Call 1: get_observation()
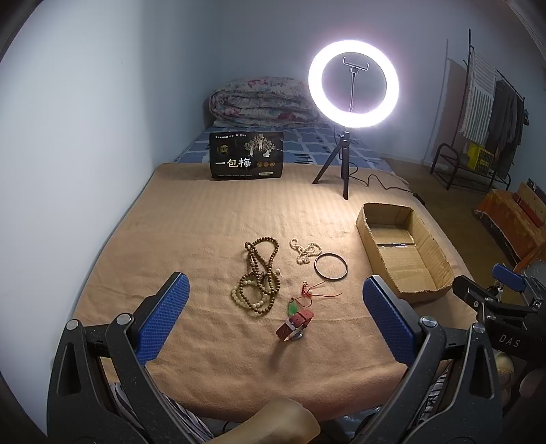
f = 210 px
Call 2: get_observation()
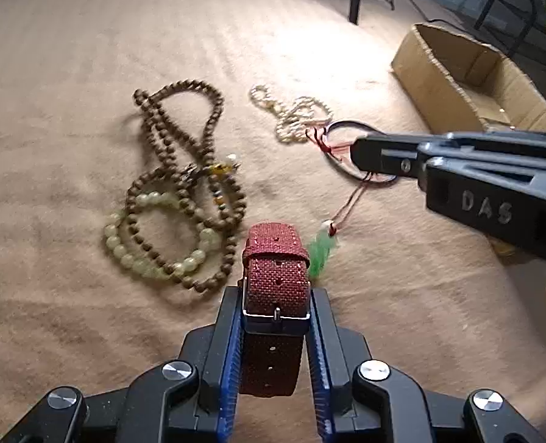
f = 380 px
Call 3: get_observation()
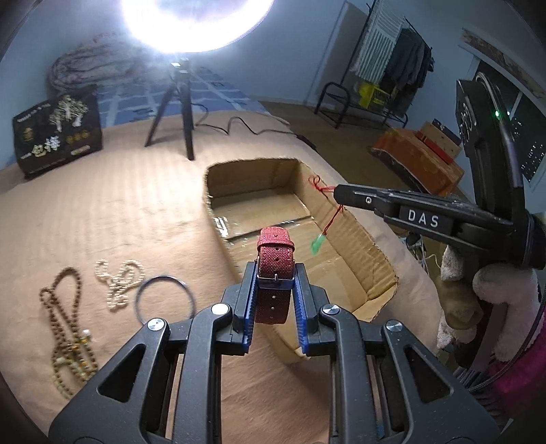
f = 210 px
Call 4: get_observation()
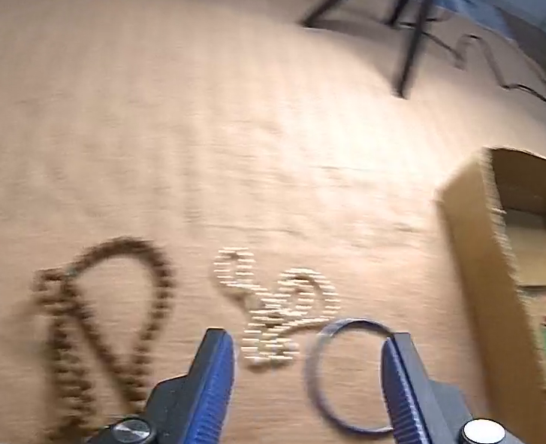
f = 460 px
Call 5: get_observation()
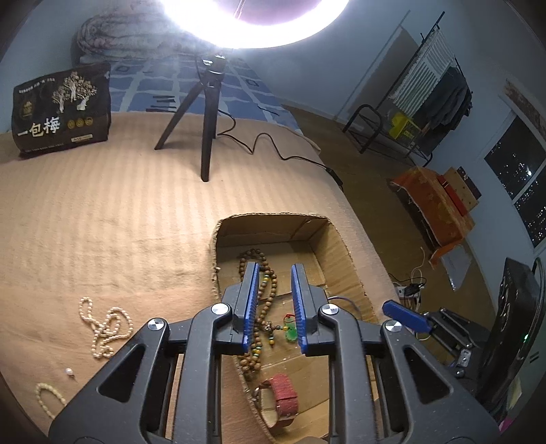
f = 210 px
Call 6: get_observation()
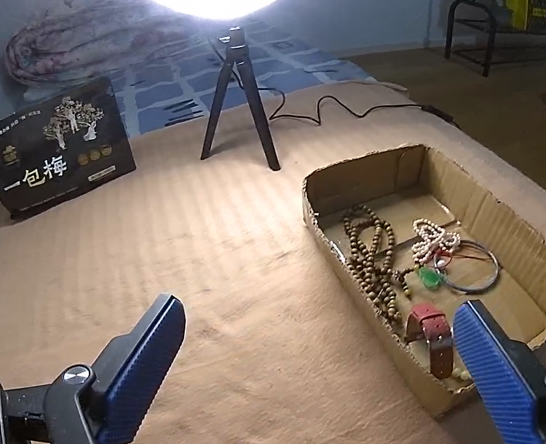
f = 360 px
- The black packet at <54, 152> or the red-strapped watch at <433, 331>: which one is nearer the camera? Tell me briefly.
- Going with the red-strapped watch.
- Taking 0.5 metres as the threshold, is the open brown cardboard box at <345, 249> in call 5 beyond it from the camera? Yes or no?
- no
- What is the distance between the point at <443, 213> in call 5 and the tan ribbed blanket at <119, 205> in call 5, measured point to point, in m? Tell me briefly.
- approx 1.660 metres
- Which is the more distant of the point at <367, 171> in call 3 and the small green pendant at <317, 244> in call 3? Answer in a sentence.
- The point at <367, 171> in call 3 is further away.
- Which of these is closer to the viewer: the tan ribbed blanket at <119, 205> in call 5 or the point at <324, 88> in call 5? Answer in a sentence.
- The tan ribbed blanket at <119, 205> in call 5 is nearer.
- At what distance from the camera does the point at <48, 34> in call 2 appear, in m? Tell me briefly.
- Roughly 0.297 metres from the viewpoint.
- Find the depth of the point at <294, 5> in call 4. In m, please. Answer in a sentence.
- It's 0.451 metres away.
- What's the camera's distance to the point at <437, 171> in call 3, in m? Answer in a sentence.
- That's 1.132 metres.
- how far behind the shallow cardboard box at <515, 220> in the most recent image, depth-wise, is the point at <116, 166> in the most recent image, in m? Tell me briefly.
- Around 0.225 metres deeper.
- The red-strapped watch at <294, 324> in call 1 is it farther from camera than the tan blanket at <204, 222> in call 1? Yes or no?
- no
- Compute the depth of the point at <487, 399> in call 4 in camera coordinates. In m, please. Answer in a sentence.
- I'd estimate 0.263 metres.
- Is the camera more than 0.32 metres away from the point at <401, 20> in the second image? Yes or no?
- yes
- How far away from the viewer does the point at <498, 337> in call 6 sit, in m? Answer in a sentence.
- It's 0.076 metres away.
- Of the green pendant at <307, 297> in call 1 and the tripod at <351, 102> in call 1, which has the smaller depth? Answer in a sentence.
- The green pendant is closer.
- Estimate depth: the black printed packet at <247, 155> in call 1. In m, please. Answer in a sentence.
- The camera is 0.638 metres from the black printed packet at <247, 155> in call 1.
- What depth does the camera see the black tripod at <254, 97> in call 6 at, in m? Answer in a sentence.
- Its depth is about 0.476 metres.
